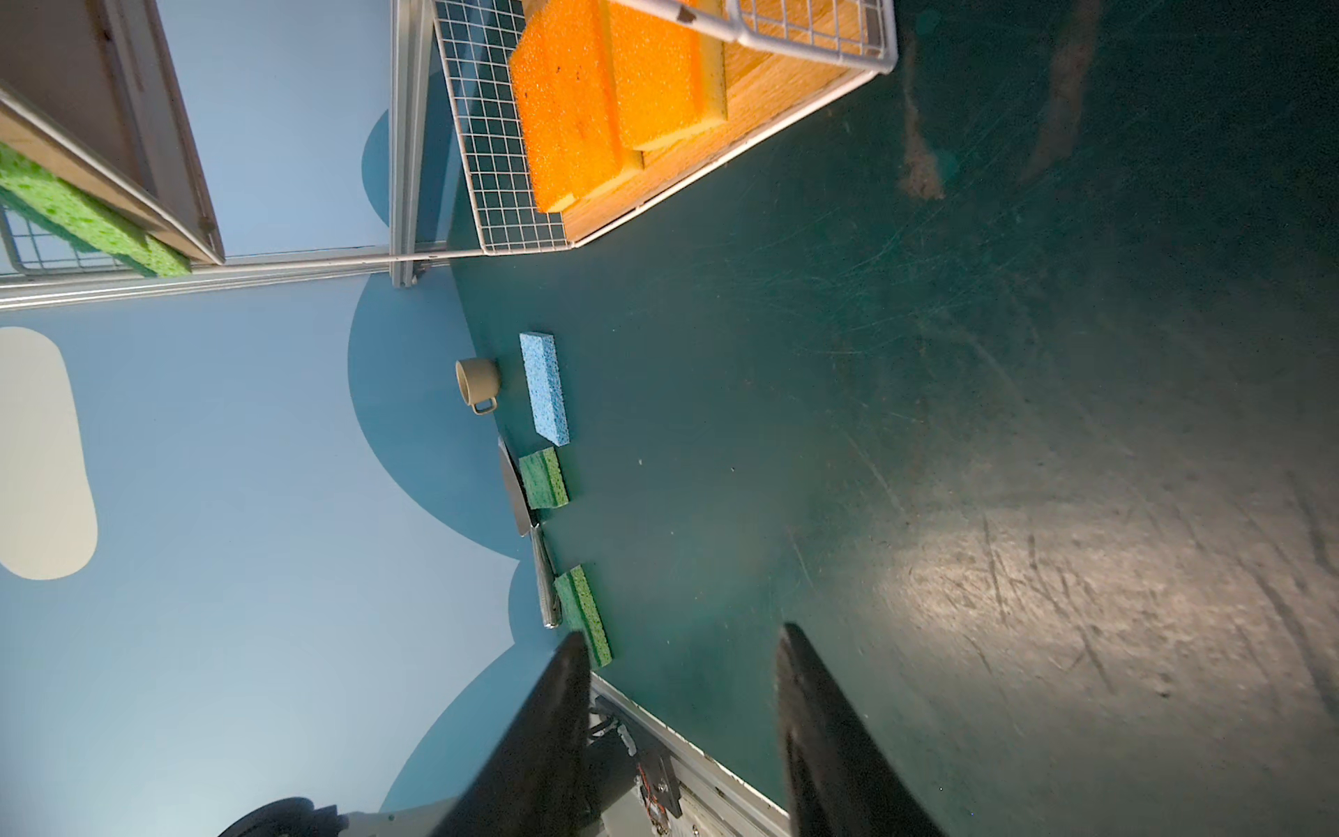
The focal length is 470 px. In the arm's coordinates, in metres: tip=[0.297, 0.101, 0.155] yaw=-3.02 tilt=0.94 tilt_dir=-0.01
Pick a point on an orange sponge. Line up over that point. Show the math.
Orange sponge: at (667, 59)
Spot straight below the gripper: (993, 452)
Offset right in the picture ≈ -0.163 m
Offset up in the picture ≈ 0.144 m
Picture right, in the arm's axes = (cos(yaw), sin(yaw)) = (cos(-3.02), sin(-3.02)) = (-0.993, -0.121)
Picture up, in the arm's axes = (-sin(yaw), cos(yaw)) = (0.121, -0.993)
Move = offset right × picture right + offset up × picture up = -0.163 × (-0.993, -0.121) + 0.144 × (0.121, -0.993) = (0.179, -0.123) m
Goal = tip + move = (0.297, 0.101) + (0.179, -0.123) = (0.476, -0.022) m
Length of the move = √(0.179² + (-0.123)²) = 0.217 m
Lined up to begin with (within 0.02 m)? 0.217 ≥ 0.02, so no
